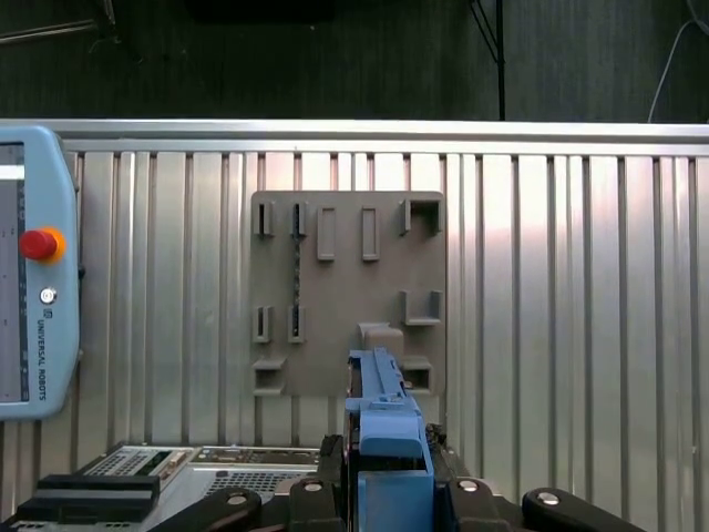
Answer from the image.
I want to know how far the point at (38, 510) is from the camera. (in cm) approximately 31.3 cm
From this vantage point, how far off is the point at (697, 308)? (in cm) approximately 47.6 cm
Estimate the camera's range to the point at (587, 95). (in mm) approximately 1307 mm
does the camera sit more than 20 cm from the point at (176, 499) yes
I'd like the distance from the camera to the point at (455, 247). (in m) approximately 0.476 m
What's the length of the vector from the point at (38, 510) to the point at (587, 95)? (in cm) approximately 153.3 cm
